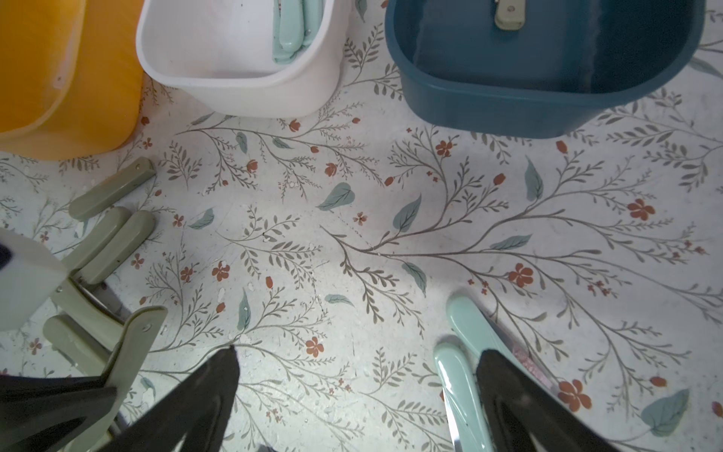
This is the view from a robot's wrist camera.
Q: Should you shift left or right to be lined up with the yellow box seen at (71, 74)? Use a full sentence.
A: With respect to the fingers, the yellow box seen at (71, 74) is located on the left.
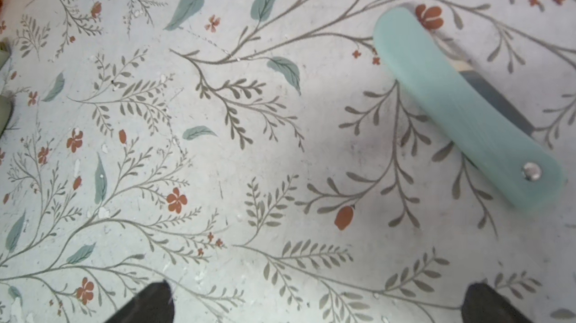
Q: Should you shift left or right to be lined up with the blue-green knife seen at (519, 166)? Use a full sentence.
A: With respect to the fingers, the blue-green knife seen at (519, 166) is located on the right.
